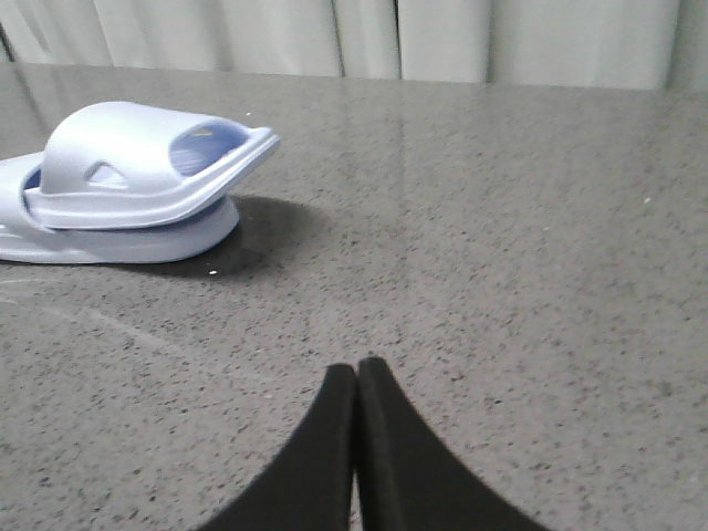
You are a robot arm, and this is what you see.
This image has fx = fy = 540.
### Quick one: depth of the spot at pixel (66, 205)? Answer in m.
0.334 m.

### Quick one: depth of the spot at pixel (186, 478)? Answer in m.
0.228 m.

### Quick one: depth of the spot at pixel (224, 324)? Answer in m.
0.304 m.

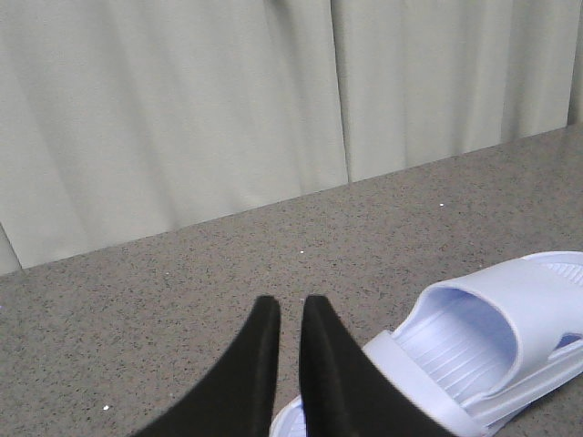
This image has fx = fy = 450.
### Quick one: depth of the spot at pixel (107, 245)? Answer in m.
0.566 m.

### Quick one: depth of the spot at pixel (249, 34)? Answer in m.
0.503 m.

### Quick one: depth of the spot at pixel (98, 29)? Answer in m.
0.459 m.

